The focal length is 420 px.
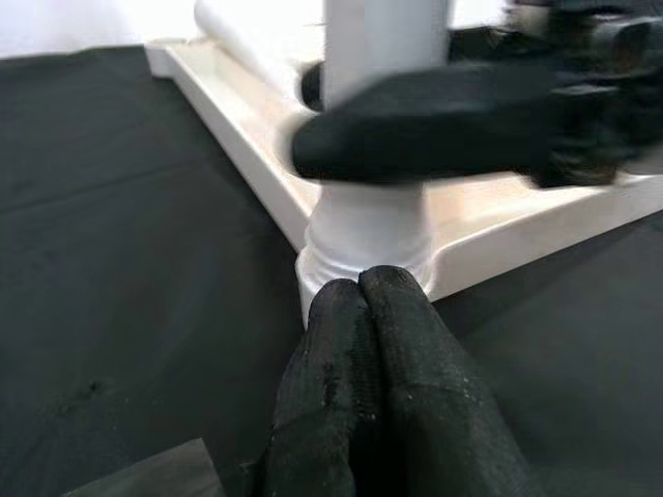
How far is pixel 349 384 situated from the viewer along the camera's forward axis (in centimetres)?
6.0

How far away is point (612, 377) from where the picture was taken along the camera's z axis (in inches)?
6.31

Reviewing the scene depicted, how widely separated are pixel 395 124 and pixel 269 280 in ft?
0.421

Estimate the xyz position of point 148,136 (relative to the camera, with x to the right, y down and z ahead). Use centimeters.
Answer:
(-14.2, -9.1, 32.9)

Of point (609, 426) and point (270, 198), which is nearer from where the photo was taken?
point (609, 426)

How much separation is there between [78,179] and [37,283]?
102 mm

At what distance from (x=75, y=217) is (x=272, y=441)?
0.229 meters

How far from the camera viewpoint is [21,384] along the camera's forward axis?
15.2 centimetres

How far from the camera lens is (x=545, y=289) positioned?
0.200 meters

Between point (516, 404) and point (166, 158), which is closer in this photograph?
point (516, 404)

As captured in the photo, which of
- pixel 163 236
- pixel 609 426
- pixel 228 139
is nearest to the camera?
pixel 609 426

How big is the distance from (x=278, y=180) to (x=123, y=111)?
24.3 cm

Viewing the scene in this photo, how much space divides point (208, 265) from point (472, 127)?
0.155 metres

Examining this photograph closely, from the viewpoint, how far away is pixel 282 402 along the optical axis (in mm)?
62

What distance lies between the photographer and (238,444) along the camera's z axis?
0.448 ft

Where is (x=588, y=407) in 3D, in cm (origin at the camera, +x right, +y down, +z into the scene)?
(9.4, 5.6, 15.0)

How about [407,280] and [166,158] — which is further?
[166,158]

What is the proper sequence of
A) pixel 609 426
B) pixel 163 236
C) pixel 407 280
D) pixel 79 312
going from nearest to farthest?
pixel 407 280 < pixel 609 426 < pixel 79 312 < pixel 163 236

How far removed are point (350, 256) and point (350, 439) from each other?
7.6 cm

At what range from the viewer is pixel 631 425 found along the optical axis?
5.70 inches

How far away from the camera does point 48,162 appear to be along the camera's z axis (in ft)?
0.951

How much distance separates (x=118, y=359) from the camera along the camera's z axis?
0.525ft

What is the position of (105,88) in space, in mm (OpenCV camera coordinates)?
(-229, -167, 425)
